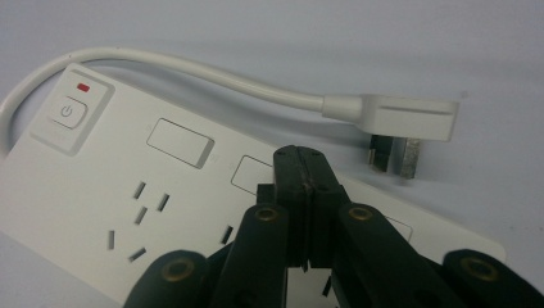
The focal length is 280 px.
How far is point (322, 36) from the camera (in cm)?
15.7
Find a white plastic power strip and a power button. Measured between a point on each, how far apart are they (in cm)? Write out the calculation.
White plastic power strip: at (131, 176), depth ≈ 12.4 cm
Power button: at (68, 111), depth ≈ 13.3 cm
Offset across the image ≈ 4.6 cm
Depth offset = 13.3 − 12.4 = 0.9 cm
Straight-line distance = √(offset across the image² + depth offset²) = √(4.6² + 0.9²) = 4.7 cm
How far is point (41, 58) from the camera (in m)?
0.176
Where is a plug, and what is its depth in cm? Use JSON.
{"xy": [390, 117], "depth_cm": 10.8}
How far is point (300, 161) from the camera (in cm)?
9.2
